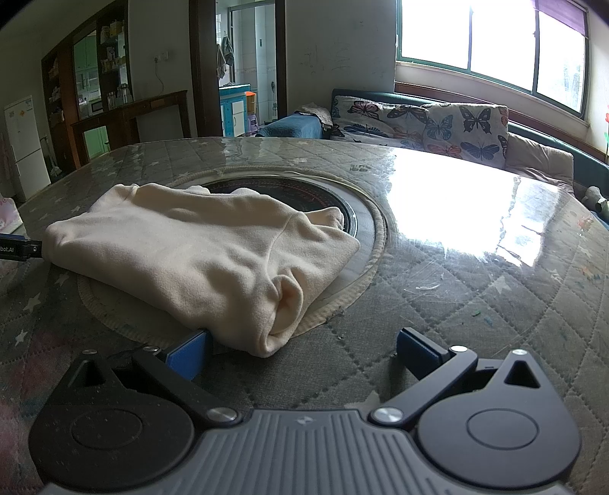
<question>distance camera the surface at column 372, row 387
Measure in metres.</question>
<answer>0.136 metres</answer>
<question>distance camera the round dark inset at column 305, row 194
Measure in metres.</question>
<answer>0.327 metres</answer>
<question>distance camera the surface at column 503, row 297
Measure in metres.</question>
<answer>0.183 metres</answer>
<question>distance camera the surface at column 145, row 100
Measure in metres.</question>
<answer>1.588 metres</answer>
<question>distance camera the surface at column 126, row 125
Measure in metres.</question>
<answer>1.550 metres</answer>
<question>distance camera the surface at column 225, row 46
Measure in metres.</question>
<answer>2.775 metres</answer>
